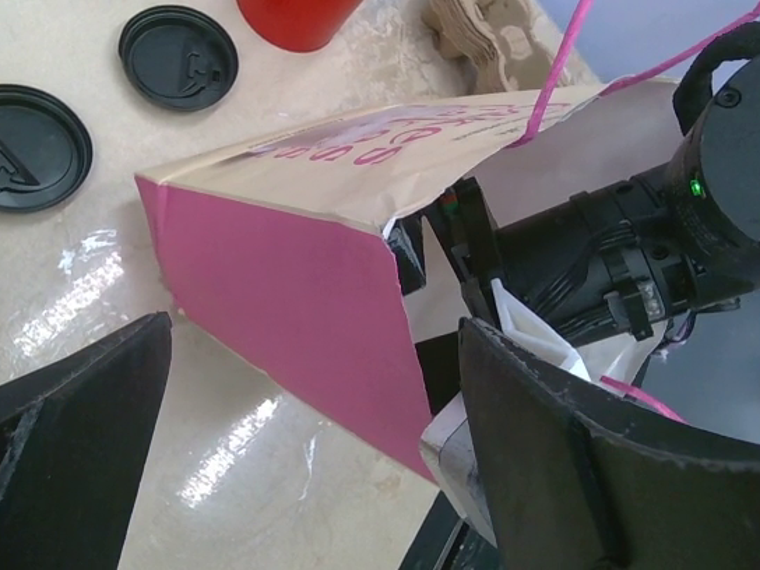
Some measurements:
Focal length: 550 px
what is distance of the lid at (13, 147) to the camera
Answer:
14.6 inches.
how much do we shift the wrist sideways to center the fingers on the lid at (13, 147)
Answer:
Left by 8.5 inches.
